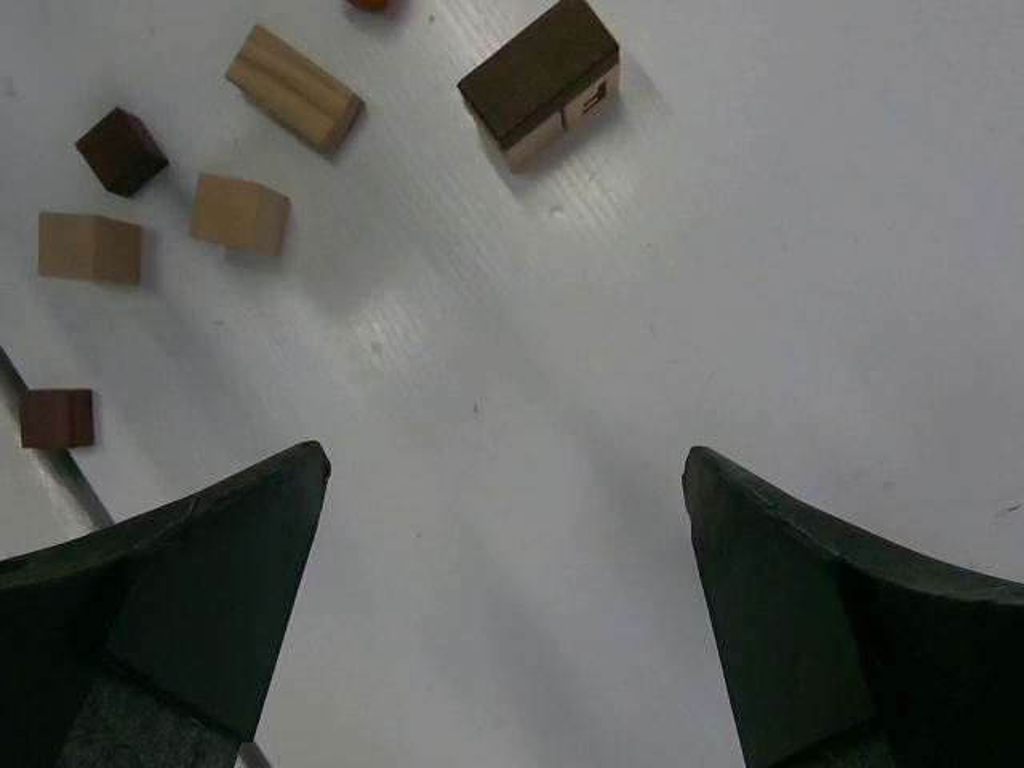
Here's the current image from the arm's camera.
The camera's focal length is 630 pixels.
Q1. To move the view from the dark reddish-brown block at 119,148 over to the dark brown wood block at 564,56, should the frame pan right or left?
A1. right

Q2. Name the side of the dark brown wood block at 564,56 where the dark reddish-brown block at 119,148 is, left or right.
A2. left

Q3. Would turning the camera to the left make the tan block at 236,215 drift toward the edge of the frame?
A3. no

